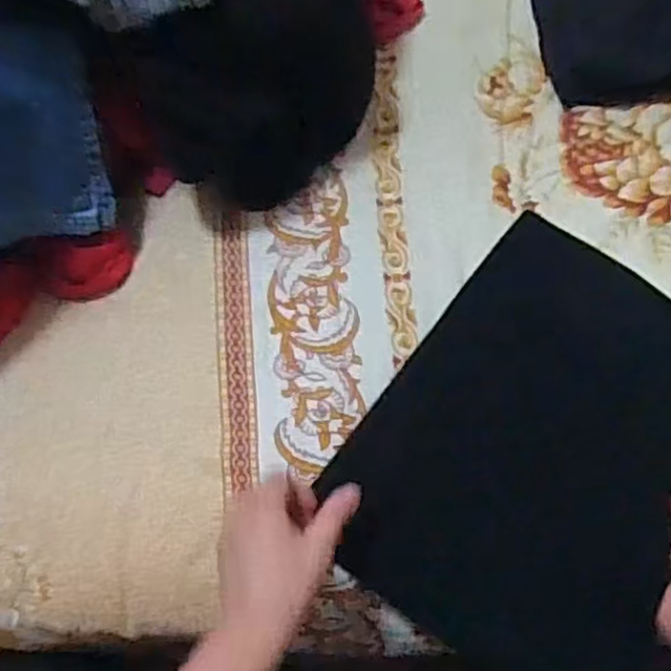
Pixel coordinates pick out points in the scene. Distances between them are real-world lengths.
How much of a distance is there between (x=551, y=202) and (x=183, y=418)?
376 millimetres

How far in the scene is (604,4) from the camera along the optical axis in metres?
0.725

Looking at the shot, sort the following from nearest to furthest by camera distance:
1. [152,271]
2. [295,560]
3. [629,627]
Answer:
[295,560], [629,627], [152,271]

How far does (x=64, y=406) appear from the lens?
23.84 inches

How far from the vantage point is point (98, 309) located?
64.5 centimetres

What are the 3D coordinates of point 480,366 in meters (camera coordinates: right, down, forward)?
(0.126, 0.031, 0.606)

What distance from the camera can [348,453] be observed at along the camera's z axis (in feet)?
1.987

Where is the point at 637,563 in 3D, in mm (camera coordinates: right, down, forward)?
(243, 184, 536)

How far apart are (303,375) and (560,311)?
0.716 ft

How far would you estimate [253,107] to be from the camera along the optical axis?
61.0cm

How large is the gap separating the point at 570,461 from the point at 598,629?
0.138 m

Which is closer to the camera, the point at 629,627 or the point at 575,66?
the point at 629,627

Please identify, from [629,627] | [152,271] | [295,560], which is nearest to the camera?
[295,560]

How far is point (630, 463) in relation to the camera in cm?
55.4

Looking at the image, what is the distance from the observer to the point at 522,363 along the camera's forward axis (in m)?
0.597

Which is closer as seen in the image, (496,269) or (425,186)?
(496,269)

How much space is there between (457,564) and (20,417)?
385 mm

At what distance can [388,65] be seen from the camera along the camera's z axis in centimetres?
72.5

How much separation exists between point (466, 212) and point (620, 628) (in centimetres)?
38.0

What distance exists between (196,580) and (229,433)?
0.119 m

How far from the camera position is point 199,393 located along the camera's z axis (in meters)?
0.600

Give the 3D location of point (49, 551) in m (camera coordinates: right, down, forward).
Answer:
(-0.223, 0.174, 0.563)
